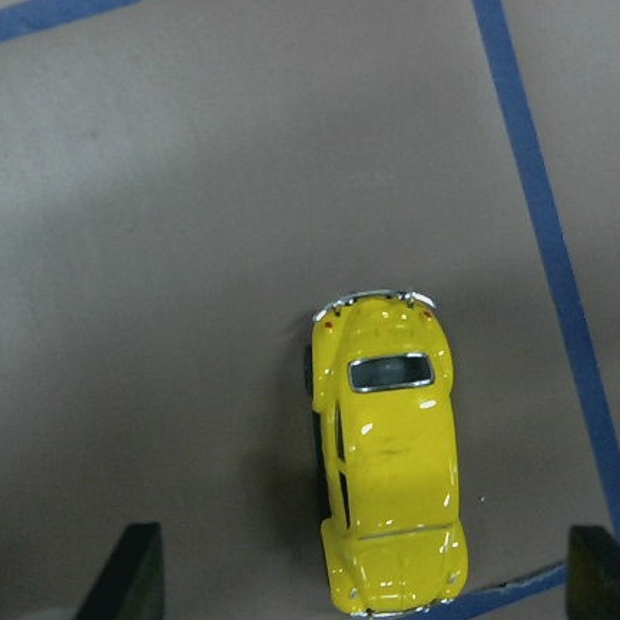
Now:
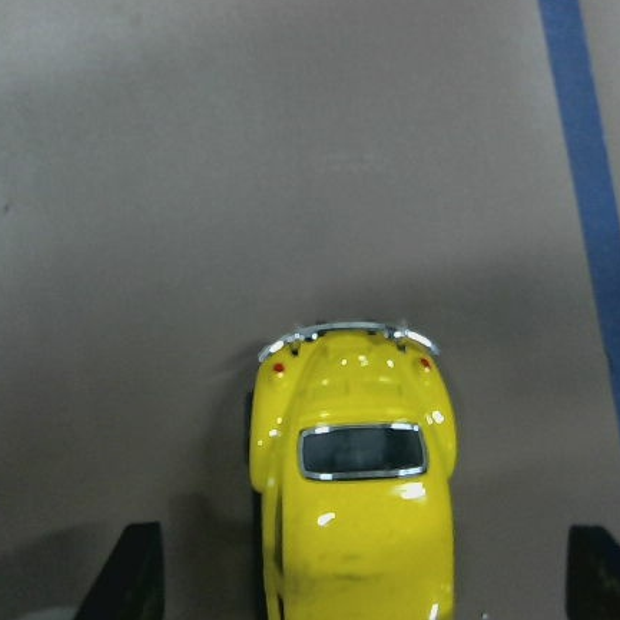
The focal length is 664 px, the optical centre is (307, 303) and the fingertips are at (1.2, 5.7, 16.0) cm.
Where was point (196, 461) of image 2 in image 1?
[272, 399]
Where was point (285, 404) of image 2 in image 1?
[335, 348]
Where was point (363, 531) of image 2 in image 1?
[395, 422]
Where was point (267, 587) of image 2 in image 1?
[330, 479]
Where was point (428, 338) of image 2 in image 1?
[428, 297]
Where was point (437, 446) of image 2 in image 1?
[440, 369]
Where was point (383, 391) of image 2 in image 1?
[400, 333]
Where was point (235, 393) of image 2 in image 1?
[296, 349]
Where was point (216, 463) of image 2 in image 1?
[287, 399]
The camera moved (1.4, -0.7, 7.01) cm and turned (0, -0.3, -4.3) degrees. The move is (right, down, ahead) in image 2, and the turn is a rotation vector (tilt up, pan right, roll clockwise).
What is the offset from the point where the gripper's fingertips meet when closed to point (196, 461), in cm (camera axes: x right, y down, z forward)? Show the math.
Match in image 1: (272, 399)
Lens distortion: small
With the camera's turn undone = (272, 399) rotated by (0, 0.3, 4.3) degrees = (268, 396)
Parallax in x = 268 − 196 = 72 px
Pixels from centre = 268 − 307 = -39 px
Depth = (focal length × move right − pixels from centre × move ahead) ÷ parallax = (664 × 1.4 − (-39) × 7.01) ÷ 72 = (929.6 − (-273.39)) ÷ 72 = 1202.99 ÷ 72 = 16.7 cm
Right of the camera = (x − centre x) × depth ÷ focal length = (196 − 307) × 16.7 ÷ 664 = -2.8 cm
Down from the camera = (y − centre y) × depth ÷ focal length = (461 − 303) × 16.7 ÷ 664 = 4.0 cm
Offset = (right, down, depth) − fingertips = (-2.8, 4.0, 16.7) − (1.2, 5.7, 16.0) = (-4.0, -1.7, 0.7) cm
If I closed now, would that point be between the fingertips? maybe
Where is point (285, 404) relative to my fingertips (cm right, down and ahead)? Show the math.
Match in image 1: (335, 348)
Lens distortion: small
With the camera's turn undone = (335, 348) rotated by (0, 0.3, 4.3) degrees = (335, 350)
Parallax in y = 350 − 404 = -54 px
Pixels from centre = 350 − 303 = 47 px
Depth = (focal length × move down − pixels from centre × move ahead) ÷ parallax = (664 × (-0.7) − 47 × 7.01) ÷ (-54) = (-464.8 − 329.47) ÷ (-54) = -794.27 ÷ (-54) = 14.7 cm
Right of the camera = (x − centre x) × depth ÷ focal length = (285 − 307) × 14.7 ÷ 664 = -0.5 cm
Down from the camera = (y − centre y) × depth ÷ focal length = (404 − 303) × 14.7 ÷ 664 = 2.2 cm
Offset = (right, down, depth) − fingertips = (-0.5, 2.2, 14.7) − (1.2, 5.7, 16.0) = (-1.7, -3.5, -1.3) cm
If I closed now, would that point be between the fingertips? no
